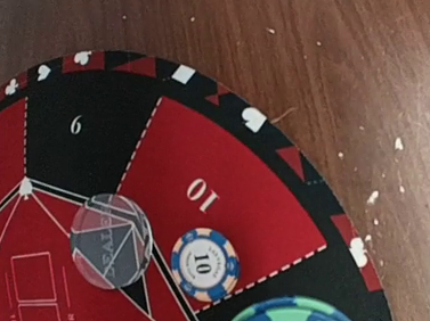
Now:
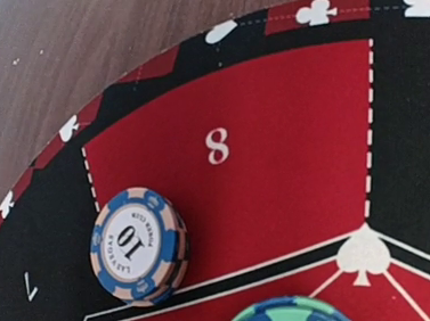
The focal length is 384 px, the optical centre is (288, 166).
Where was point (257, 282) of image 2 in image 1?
[2, 208]
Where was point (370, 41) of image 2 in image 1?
[26, 98]
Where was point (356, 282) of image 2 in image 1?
[24, 198]
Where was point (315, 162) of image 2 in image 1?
[11, 156]
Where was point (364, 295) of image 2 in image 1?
[27, 202]
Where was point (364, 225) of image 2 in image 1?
[25, 176]
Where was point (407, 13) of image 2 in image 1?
[38, 78]
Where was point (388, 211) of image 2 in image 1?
[30, 169]
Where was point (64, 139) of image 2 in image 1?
out of view
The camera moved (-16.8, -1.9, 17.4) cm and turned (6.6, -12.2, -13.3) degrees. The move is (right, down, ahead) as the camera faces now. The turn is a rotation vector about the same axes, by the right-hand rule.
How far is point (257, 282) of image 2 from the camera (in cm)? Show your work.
In image 1: (2, 208)
Lens distortion: too large to triangulate
Depth by eye ≈ 11.6 cm
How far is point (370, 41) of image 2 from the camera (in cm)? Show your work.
In image 1: (26, 98)
Lens distortion: too large to triangulate
Depth by eye ≈ 13.1 cm
